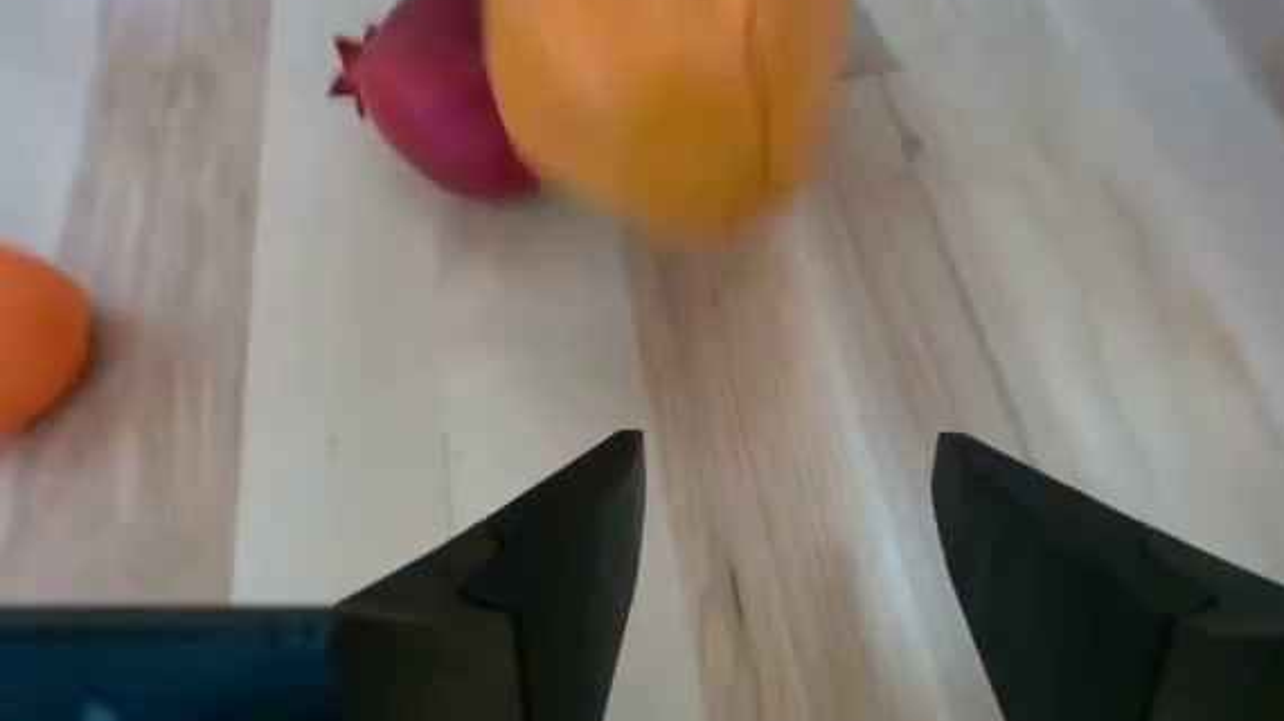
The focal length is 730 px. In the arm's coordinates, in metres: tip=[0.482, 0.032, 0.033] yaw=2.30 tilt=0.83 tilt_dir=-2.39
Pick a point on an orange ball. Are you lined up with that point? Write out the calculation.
Orange ball: pixel (41, 298)
Spot straight below the gripper: (779, 526)
Gap right in the image: about -0.151 m
Gap up in the image: about 0.041 m
Image right, in the arm's axes = (cos(yaw), sin(yaw)) = (cos(2.30), sin(2.30)) = (-0.666, 0.746)
Image up, in the arm's axes = (-sin(yaw), cos(yaw)) = (-0.746, -0.666)
Move = gap right * image right + gap up * image up = -0.151 * (-0.666, 0.746) + 0.041 * (-0.746, -0.666) = (0.070, -0.140) m
Target = tip + move = (0.482, 0.032) + (0.070, -0.140) = (0.552, -0.108) m
Length of the move = sqrt(0.070^2 + (-0.140)^2) = 0.157 m
Lined up (within 0.02 m)? 0.157 >= 0.02, so no
